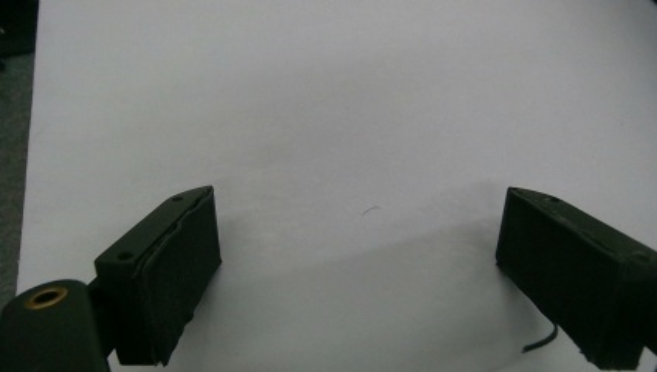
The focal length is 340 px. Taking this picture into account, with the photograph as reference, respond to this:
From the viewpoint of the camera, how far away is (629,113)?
0.393 feet

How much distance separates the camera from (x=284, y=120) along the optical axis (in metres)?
0.121

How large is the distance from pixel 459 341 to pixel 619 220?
64 mm

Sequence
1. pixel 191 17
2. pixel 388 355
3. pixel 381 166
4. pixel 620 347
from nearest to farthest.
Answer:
pixel 620 347 → pixel 388 355 → pixel 381 166 → pixel 191 17

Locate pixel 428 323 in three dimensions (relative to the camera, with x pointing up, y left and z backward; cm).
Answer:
(-3.9, -2.8, -9.5)

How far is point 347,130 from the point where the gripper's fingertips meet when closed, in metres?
0.028

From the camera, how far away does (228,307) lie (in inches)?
3.79

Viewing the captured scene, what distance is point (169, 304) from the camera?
68mm

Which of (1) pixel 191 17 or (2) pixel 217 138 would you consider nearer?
(2) pixel 217 138

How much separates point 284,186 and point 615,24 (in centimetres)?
14.9

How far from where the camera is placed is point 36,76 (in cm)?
13.0

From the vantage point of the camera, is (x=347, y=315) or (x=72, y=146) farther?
(x=72, y=146)

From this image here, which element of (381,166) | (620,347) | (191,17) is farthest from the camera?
(191,17)

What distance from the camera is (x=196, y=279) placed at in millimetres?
79

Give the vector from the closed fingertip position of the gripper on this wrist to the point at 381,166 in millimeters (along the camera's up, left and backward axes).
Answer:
(14, -8, 0)

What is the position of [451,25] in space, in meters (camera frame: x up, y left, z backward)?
(0.066, -0.050, -0.136)

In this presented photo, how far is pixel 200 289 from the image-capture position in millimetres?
81

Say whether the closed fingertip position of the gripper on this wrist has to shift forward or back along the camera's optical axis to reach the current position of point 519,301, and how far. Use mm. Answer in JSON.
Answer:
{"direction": "back", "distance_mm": 26}

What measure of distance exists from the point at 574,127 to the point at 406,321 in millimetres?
90

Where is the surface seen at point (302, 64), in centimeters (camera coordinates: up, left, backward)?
(4.7, 1.0, -13.0)

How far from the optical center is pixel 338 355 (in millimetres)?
93

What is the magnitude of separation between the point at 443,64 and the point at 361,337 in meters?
0.102

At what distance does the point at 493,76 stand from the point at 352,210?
0.076 m

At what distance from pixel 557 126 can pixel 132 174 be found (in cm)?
14.9

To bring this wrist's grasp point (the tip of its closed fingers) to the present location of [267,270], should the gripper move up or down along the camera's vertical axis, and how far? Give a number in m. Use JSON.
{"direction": "down", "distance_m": 0.018}

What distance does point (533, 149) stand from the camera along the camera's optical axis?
11.5 centimetres
